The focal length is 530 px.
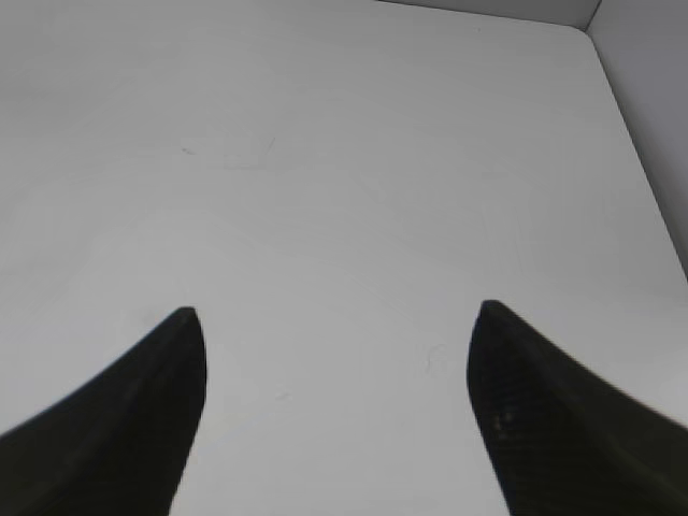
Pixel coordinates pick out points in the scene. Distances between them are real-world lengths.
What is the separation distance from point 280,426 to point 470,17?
0.493 m

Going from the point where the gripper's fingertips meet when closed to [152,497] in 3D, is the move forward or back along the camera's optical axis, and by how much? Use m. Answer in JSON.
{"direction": "back", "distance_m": 0.033}

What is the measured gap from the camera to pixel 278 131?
46.3 centimetres

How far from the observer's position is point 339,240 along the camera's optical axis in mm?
398

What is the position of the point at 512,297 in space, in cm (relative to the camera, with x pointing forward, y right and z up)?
(38.1, 11.9, -4.2)

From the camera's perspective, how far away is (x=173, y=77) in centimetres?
49.3

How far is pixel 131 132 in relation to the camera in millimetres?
446

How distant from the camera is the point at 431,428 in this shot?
31.9 cm

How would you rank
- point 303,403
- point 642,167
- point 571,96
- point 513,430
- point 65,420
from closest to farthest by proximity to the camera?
point 65,420 → point 513,430 → point 303,403 → point 642,167 → point 571,96

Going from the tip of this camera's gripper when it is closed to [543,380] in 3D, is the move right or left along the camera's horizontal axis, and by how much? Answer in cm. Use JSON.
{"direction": "right", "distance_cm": 3.4}

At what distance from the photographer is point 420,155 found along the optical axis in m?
0.460

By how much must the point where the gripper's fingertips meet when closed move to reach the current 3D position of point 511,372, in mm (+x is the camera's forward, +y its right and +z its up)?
(-21, 32, 0)

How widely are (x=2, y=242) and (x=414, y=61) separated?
0.398 metres

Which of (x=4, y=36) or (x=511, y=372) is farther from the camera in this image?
(x=4, y=36)

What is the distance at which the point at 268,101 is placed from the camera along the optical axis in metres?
0.485

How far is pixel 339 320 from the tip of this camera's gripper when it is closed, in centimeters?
23.8

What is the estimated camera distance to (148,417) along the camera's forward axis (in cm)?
8.5

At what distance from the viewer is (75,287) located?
0.355 metres

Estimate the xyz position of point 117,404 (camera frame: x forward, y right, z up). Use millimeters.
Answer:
(78, -34, -25)

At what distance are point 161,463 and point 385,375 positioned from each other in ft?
0.836

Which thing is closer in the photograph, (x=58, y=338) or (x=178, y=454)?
(x=178, y=454)

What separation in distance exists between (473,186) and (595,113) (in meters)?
0.171

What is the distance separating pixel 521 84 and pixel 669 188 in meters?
0.169

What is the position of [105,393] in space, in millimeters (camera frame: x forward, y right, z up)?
(81, -37, -24)

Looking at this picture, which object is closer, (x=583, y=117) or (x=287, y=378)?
(x=287, y=378)

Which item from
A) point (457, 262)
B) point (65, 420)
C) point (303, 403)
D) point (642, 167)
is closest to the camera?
point (65, 420)

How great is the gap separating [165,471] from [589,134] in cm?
49.6
